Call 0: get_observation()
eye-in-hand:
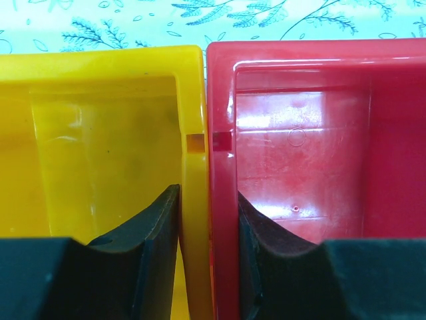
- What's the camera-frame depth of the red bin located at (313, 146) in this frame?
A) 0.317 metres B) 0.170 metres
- B
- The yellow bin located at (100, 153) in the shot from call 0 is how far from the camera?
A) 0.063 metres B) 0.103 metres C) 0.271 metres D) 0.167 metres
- D
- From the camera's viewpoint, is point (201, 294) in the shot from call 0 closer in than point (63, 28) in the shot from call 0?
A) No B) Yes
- B
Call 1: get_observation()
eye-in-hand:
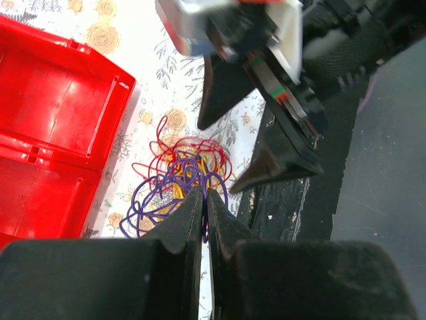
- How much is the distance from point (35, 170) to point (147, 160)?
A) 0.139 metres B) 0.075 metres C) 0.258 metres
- A
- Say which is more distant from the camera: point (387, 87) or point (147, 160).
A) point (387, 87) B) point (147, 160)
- A
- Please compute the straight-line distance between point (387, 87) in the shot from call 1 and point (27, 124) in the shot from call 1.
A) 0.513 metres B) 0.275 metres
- A
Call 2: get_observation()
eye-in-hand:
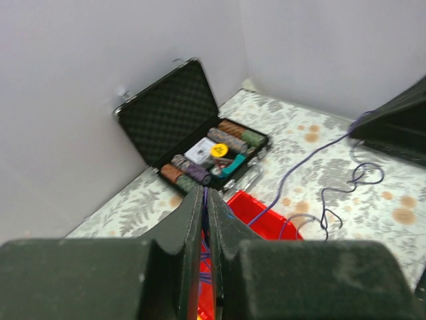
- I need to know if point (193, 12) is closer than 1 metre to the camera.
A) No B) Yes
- B
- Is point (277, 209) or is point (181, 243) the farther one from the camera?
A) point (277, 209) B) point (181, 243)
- A
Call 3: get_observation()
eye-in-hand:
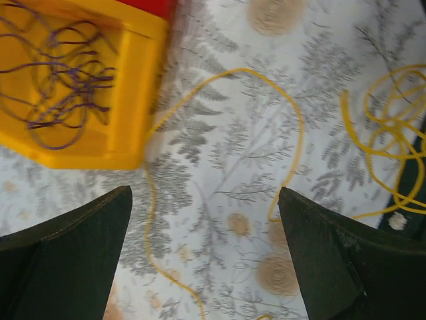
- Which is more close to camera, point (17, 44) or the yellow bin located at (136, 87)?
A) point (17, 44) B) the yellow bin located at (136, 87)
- B
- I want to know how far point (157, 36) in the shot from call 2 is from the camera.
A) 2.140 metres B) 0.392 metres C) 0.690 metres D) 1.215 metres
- C
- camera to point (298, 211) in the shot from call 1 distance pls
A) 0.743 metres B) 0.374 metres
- B
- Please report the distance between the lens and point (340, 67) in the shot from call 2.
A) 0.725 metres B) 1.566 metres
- A
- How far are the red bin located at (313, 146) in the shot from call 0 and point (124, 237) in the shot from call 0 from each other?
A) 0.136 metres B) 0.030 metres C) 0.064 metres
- A
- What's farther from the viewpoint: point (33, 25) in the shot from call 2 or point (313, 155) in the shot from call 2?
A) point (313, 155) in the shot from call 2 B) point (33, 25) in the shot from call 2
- A
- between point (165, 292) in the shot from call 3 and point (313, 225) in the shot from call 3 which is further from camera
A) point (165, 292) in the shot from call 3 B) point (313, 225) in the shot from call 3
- A
